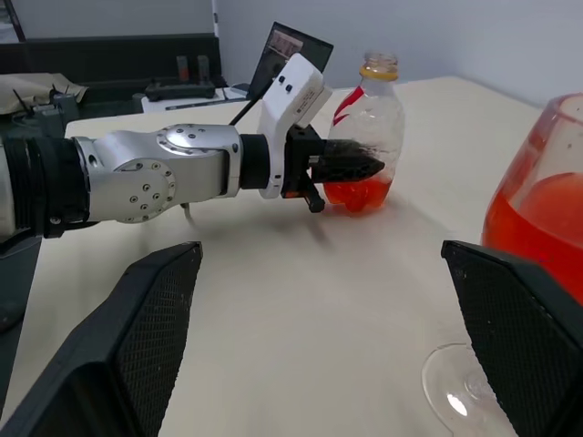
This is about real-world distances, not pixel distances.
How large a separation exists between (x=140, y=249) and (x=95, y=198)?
8.6cm

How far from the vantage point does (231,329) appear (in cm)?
24.8

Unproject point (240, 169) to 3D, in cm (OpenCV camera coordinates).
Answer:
(-3.7, -3.9, 29.2)

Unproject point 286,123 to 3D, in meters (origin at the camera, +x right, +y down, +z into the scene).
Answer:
(0.000, -0.073, 0.276)

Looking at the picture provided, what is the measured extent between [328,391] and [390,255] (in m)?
0.135

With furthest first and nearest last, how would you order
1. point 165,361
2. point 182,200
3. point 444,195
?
point 444,195 > point 182,200 > point 165,361

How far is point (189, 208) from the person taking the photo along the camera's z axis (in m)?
0.357

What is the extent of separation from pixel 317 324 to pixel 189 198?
0.136 metres

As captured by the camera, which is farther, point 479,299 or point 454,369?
point 454,369

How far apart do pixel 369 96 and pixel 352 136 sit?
3.5cm

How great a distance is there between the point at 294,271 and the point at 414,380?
118 millimetres

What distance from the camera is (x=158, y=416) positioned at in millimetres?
70

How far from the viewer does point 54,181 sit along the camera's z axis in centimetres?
22.5

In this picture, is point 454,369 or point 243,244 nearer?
point 454,369

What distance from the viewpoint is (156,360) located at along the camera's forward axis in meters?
0.070

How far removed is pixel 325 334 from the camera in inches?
9.60

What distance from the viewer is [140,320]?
0.210 feet

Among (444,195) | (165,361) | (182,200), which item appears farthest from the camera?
(444,195)

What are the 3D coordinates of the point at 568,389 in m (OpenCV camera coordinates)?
(0.048, 0.029, 0.061)

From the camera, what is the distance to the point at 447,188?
1.276 feet

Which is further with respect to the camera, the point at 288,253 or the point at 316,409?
the point at 288,253

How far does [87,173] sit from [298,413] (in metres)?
0.200

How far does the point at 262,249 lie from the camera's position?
31.3cm
